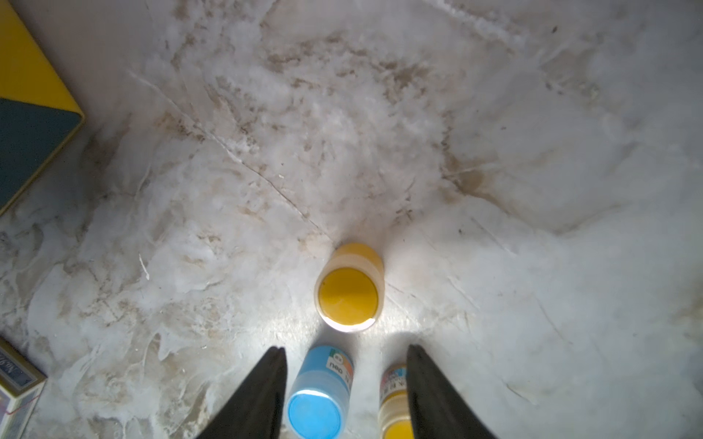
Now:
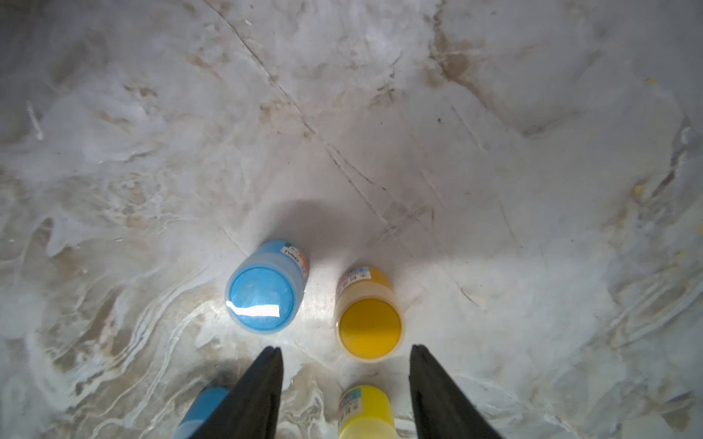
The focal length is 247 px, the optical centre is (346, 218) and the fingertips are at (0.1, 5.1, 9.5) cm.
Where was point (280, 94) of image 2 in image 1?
[312, 227]
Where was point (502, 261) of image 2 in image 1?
[549, 357]
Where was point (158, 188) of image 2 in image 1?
[228, 307]
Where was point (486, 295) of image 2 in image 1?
[537, 391]
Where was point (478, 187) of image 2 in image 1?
[510, 288]
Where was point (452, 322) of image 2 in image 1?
[500, 415]
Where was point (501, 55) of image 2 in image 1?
[517, 164]
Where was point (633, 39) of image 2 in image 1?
[679, 123]
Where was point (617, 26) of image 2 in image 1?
[653, 115]
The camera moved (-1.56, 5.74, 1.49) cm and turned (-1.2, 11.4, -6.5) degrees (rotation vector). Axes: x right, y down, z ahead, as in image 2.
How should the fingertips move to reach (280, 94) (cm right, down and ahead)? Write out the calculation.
In image 1: (312, 227)
Lens distortion: small
With the camera's turn undone = (312, 227) rotated by (1.2, -11.4, 6.5) degrees = (259, 215)
Shift in y = 215 - 94 = 121 px
Pixels from centre = 215 - 218 = -3 px
Depth = (focal length · move down - pixels from centre · move ahead) / shift = (247 · 5.74 - (-3) · 1.49) / 121 = (1417.78 - (-4.47)) / 121 = 1422.25 / 121 = 11.8 cm
Right of the camera ≈ -3.1 cm
Down from the camera ≈ -5.5 cm
From the fingertips = (right, down, depth) - fingertips = (-3.1, -5.5, 11.8) - (0.1, 5.1, 9.5) = (-3.2, -10.6, 2.3) cm
Between the fingers? no
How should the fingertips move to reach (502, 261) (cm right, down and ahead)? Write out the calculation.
In image 1: (549, 357)
Lens distortion: small
With the camera's turn undone = (549, 357) rotated by (1.2, -11.4, 6.5) degrees = (462, 351)
Shift in y = 351 - 261 = 90 px
Pixels from centre = 351 - 218 = 133 px
Depth = (focal length · move down - pixels from centre · move ahead) / shift = (247 · 5.74 - 133 · 1.49) / 90 = (1417.78 - 198.17) / 90 = 1219.61 / 90 = 13.6 cm
Right of the camera ≈ 8.6 cm
Down from the camera ≈ 2.2 cm
From the fingertips = (right, down, depth) - fingertips = (8.6, 2.2, 13.6) - (0.1, 5.1, 9.5) = (8.5, -2.9, 4.1) cm
Between the fingers? no
